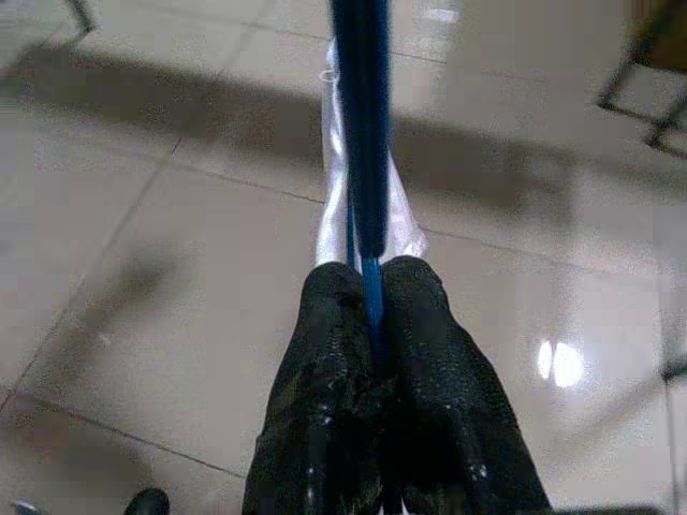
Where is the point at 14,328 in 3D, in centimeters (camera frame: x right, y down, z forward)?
(-61.8, 14.1, 80.4)

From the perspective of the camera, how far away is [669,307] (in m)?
0.818

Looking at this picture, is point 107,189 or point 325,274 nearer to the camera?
point 325,274

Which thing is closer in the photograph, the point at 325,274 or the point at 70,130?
the point at 325,274

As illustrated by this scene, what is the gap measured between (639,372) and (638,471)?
0.164 meters

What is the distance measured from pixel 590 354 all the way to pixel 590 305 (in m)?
0.098

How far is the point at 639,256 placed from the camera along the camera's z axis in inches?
34.14

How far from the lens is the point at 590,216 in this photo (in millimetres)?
909

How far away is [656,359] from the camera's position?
30.32 inches

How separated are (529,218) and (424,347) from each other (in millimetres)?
927

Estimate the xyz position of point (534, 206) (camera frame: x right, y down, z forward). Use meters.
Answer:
(0.401, -0.100, 0.920)

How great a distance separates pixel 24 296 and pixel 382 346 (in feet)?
3.233

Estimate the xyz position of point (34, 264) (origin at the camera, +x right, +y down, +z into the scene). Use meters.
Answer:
(-0.623, 0.022, 0.864)

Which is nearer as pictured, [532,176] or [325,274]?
[325,274]

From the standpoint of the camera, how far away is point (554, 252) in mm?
872

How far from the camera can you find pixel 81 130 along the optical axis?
3.382ft

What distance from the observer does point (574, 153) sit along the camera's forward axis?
98.4 centimetres

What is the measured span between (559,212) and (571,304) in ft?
0.671

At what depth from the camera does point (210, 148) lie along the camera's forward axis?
1001mm

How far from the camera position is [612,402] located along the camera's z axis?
0.734 metres
